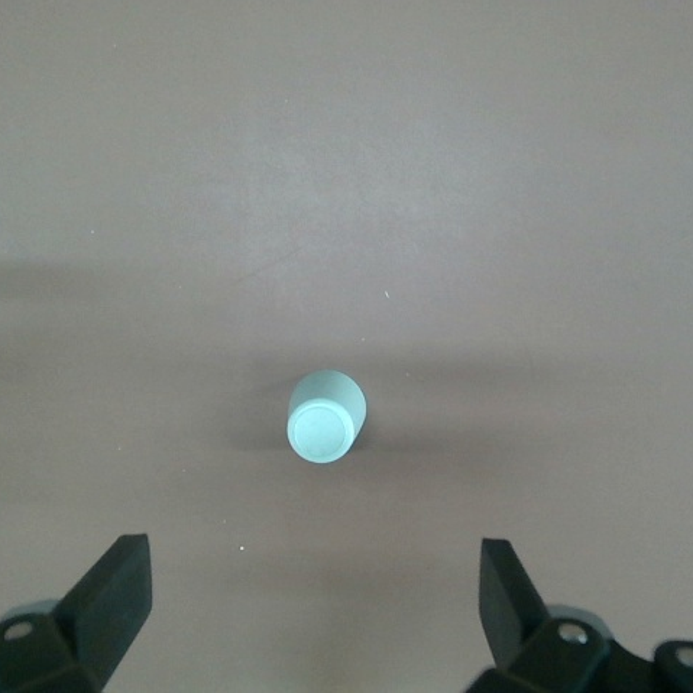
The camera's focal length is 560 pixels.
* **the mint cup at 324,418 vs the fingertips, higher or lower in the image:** Higher.
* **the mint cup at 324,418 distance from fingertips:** 30.5 centimeters.
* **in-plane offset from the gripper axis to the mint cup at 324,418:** 1.4 centimeters left / 3.5 centimeters down.
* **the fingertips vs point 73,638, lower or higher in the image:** Higher.
